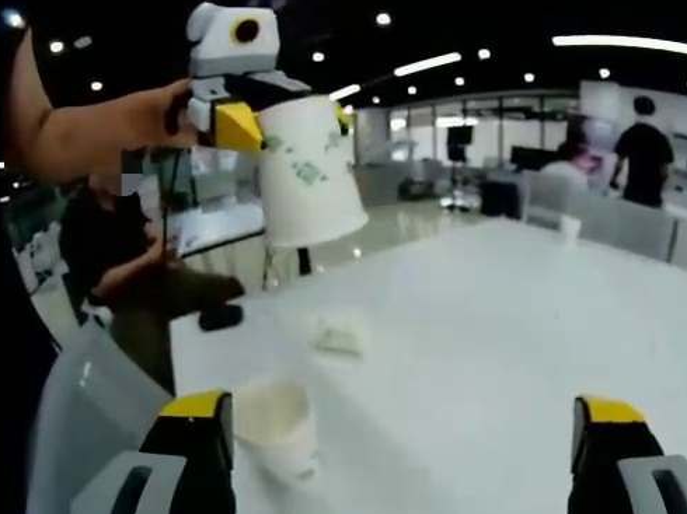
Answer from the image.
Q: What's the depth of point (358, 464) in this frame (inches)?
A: around 9.8 in
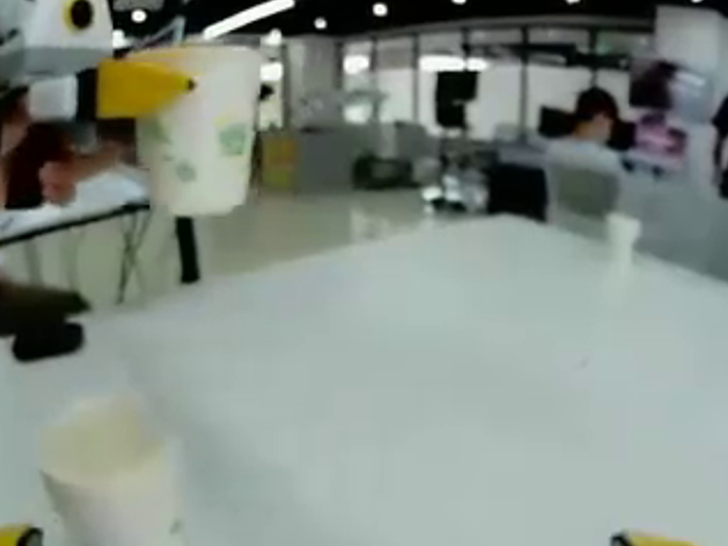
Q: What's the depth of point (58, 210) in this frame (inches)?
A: around 22.9 in
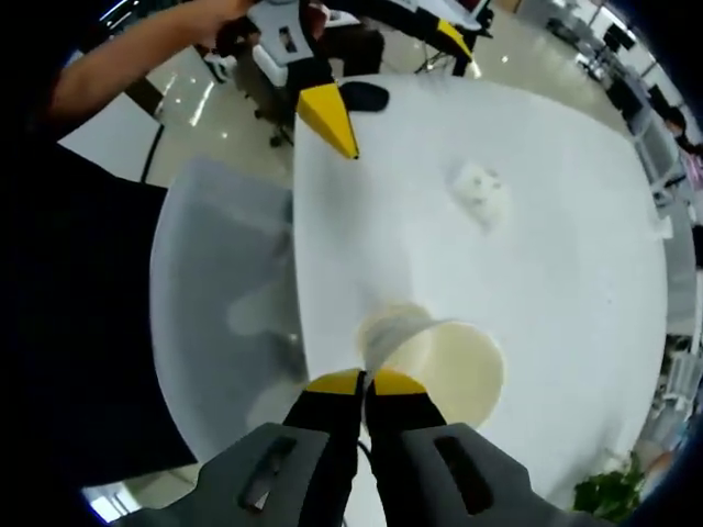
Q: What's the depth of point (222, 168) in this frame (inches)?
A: around 9.1 in
